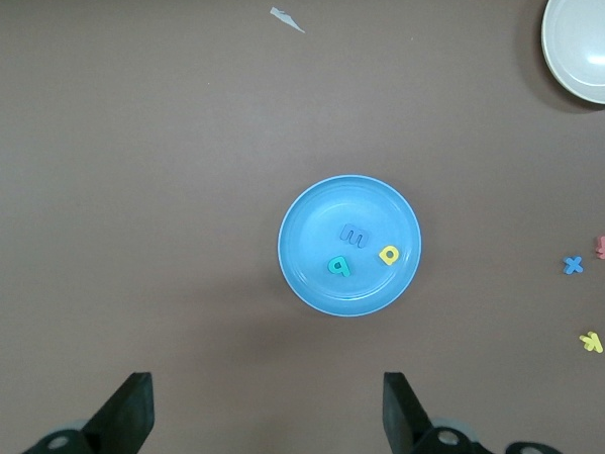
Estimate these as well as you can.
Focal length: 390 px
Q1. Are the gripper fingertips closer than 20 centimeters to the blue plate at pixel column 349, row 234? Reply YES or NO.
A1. NO

